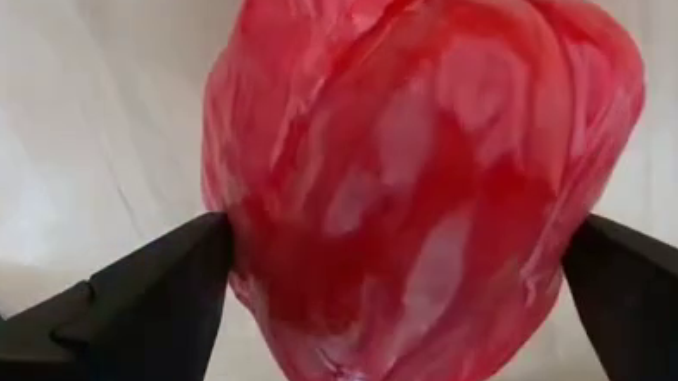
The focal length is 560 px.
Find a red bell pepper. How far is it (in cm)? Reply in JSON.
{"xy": [425, 119], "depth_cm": 7.7}
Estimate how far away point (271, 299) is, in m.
0.10
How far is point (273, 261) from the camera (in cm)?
9.4
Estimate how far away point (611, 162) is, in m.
0.09
